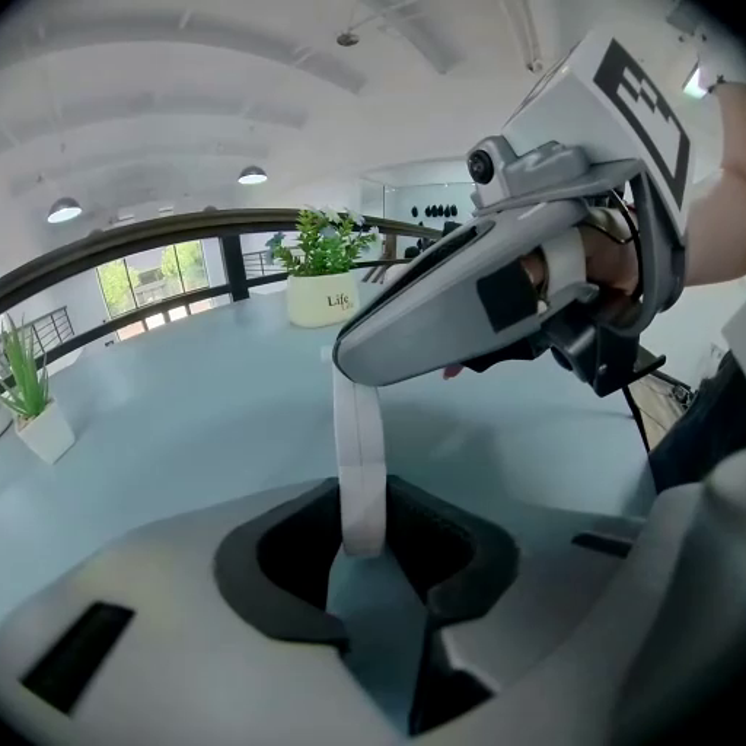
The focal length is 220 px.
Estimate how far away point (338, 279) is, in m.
0.33
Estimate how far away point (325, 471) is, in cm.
12.3
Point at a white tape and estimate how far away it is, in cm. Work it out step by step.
Position in the image: (360, 437)
Edges: (337, 461), (383, 458)
Apparent size = √((383 − 337)² + (461 − 458)²) = 46 px
Real size ≈ 2.1 cm
Depth = focal length × real size / apparent size = 220 × 2.1 / 46 = 10.0 cm
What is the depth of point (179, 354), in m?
0.27
